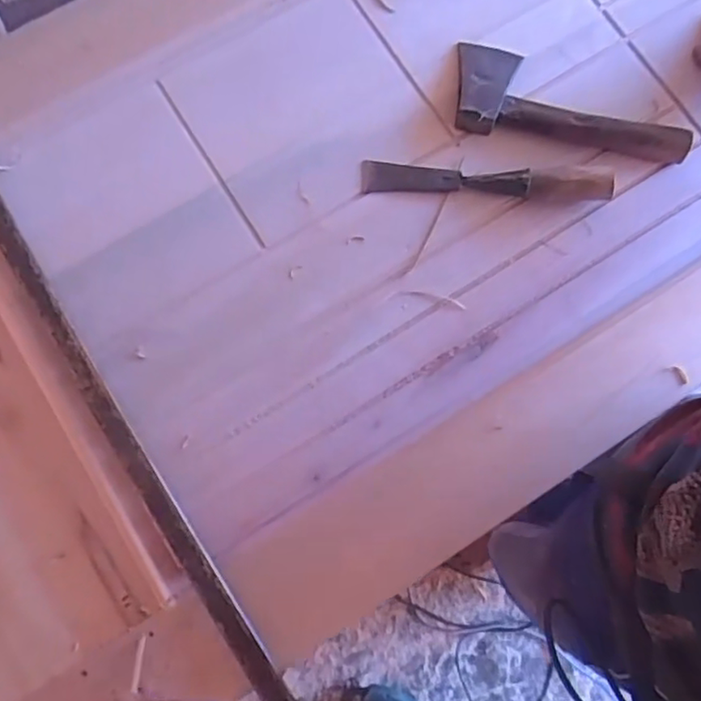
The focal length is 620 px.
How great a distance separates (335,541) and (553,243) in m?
0.41

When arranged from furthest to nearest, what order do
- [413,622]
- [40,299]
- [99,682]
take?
1. [413,622]
2. [40,299]
3. [99,682]

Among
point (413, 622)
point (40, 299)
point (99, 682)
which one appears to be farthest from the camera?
point (413, 622)

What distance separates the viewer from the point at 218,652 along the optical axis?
631 mm

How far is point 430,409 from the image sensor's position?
677 mm

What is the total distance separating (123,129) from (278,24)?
0.23 m

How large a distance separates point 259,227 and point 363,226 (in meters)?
0.12

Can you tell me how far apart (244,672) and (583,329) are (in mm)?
501

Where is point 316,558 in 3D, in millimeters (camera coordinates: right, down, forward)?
(-35, 215, 643)

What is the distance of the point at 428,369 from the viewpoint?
68.6cm

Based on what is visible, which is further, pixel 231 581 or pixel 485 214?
pixel 485 214

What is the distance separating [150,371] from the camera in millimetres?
681

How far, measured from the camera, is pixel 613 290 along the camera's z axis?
69.9 cm

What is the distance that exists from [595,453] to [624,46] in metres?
0.50

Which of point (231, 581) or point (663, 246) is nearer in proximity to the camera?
point (231, 581)

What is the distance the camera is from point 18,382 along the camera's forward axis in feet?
2.22

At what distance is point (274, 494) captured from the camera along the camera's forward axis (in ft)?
2.16

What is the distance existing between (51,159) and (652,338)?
0.72 m

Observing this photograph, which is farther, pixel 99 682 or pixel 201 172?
pixel 201 172

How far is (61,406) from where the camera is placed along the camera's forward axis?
2.189 ft

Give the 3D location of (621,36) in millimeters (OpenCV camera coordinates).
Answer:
(334, -387, 757)

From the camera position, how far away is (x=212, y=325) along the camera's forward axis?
69.2 cm

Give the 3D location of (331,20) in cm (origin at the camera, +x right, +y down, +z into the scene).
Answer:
(-2.3, -40.1, 75.8)
